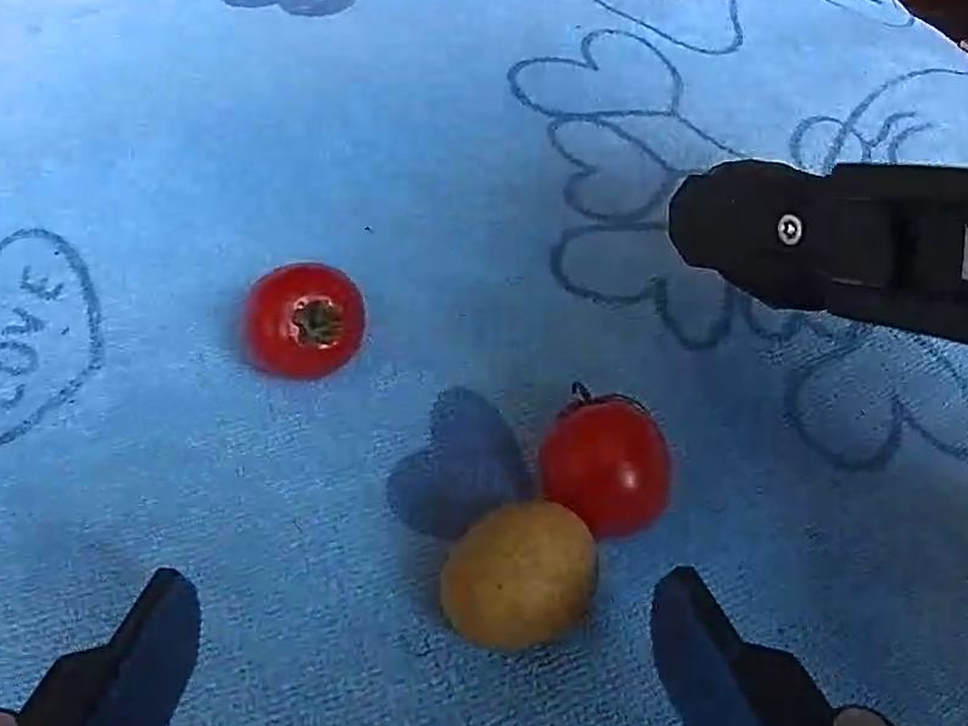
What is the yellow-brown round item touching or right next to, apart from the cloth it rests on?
A red tomato

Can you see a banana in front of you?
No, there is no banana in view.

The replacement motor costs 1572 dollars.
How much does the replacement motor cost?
1572 dollars

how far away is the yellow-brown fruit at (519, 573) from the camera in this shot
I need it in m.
0.121

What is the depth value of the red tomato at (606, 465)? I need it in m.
0.136

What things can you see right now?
I can see two red tomatoes, a yellow-brown potato-like item, a blue cloth with heart drawings, and some black gripper parts.

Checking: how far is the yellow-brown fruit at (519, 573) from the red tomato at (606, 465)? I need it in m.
0.029

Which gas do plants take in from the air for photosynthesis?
Carbon dioxide

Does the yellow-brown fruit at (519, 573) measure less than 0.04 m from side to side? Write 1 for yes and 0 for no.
1

